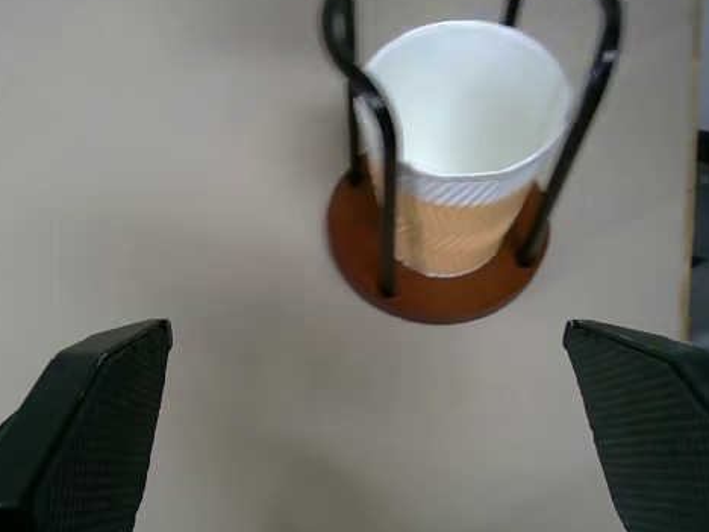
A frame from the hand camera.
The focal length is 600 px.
Quick one: the spot at (x=314, y=455) nearer the lens than the spot at (x=612, y=385)? Return a boolean.
=> False
More than 20 inches between the camera and the spot at (x=312, y=329)? Return a boolean.
=> False
Which lies at the greater depth: the spot at (x=15, y=76) or the spot at (x=344, y=406)?
=> The spot at (x=15, y=76).
Under 1.8 inches from the camera, the spot at (x=673, y=440)? Return a boolean.
=> False
Estimate the distance between the camera and the spot at (x=149, y=329).
=> Roughly 3.7 inches.
